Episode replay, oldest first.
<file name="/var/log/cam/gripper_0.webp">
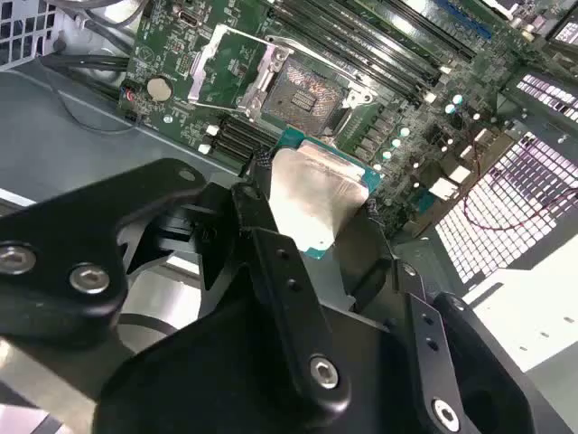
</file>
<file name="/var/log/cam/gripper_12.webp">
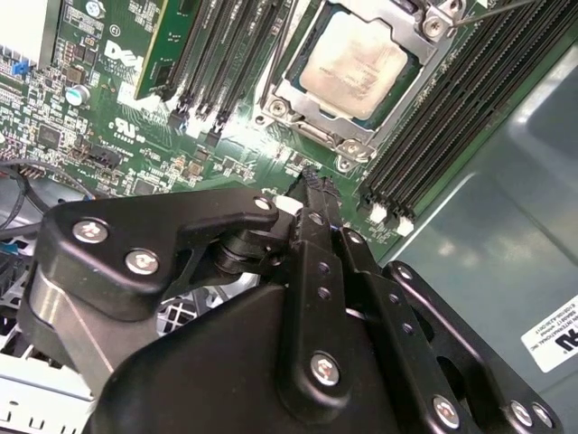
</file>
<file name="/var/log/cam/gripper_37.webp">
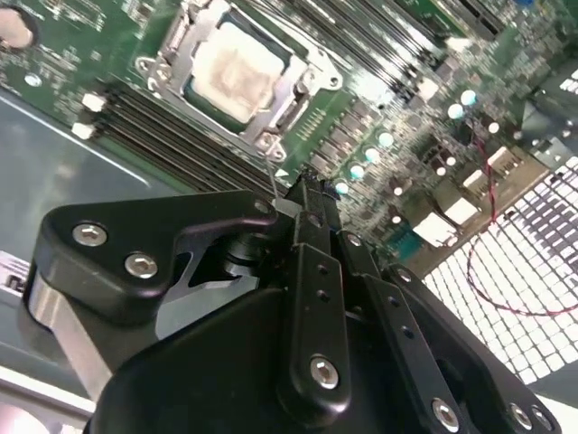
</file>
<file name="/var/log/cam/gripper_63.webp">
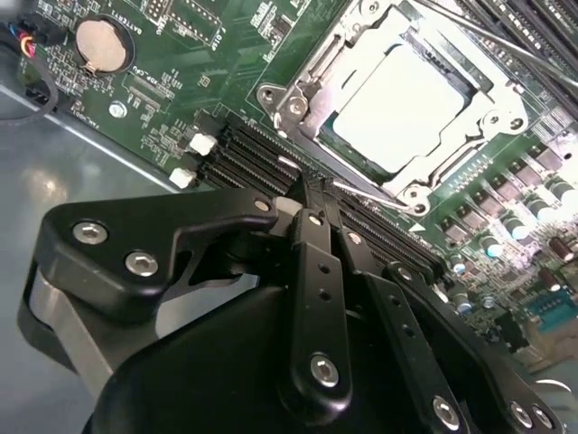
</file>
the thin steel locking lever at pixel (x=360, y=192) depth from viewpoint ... 17.8 cm
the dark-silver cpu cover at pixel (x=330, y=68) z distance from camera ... 14.2 cm
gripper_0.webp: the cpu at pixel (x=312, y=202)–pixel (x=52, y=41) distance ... 28.7 cm
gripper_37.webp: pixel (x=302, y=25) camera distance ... 18.8 cm
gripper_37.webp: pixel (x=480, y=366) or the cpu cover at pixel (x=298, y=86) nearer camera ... Pixel (x=480, y=366)
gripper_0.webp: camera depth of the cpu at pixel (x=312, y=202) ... 14.5 cm
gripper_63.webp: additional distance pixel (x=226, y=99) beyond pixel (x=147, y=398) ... 10.5 cm
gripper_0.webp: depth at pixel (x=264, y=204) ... 10.9 cm
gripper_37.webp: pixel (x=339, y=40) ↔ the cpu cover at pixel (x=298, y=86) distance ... 3.2 cm
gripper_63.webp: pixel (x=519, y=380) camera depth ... 8.8 cm
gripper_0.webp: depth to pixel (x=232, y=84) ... 30.4 cm
